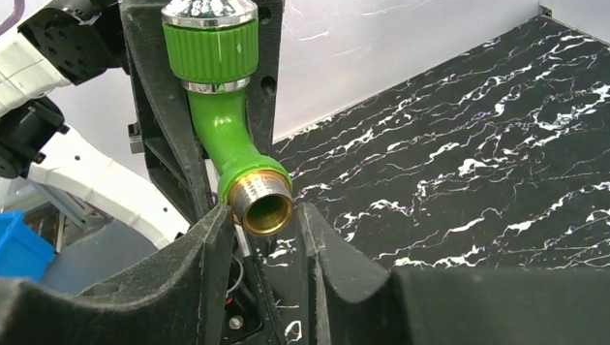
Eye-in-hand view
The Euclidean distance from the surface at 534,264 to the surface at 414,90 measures 399 millimetres.
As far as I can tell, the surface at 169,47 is 164 millimetres from the camera.
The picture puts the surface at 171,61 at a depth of 167 millimetres.
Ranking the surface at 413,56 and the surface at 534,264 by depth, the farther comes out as the surface at 413,56.
